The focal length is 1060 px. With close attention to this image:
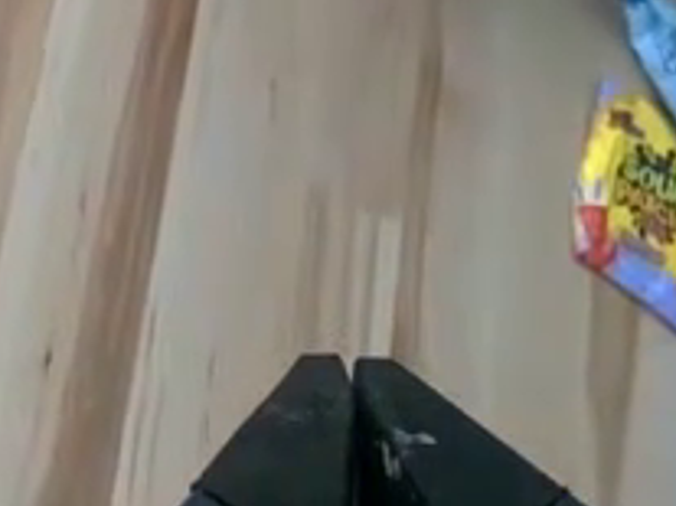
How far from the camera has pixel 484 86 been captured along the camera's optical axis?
1.296 feet

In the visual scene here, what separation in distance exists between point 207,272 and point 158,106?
2.01 inches

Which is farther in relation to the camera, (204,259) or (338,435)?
(204,259)

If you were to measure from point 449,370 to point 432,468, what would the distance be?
282 mm

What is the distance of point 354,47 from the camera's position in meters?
0.359

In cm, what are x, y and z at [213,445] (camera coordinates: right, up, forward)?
(-3.6, -5.4, 29.9)

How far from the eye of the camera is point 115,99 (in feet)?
0.982

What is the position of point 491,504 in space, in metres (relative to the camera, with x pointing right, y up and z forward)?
(0.010, -0.017, 0.073)

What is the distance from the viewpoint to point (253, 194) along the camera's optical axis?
1.058 feet

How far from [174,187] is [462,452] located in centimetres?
23.5

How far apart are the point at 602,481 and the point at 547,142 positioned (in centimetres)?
12.8

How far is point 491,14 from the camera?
40.5 centimetres

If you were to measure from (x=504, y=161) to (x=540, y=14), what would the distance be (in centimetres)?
7.0

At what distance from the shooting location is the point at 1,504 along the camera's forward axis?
260 millimetres

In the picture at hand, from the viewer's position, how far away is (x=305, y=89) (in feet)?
1.125

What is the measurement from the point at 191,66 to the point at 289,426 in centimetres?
24.6

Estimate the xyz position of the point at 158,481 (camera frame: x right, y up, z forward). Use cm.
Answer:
(-4.9, -6.2, 28.7)

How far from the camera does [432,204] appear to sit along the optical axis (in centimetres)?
36.8

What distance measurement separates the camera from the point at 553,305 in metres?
0.395

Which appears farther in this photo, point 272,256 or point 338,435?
point 272,256
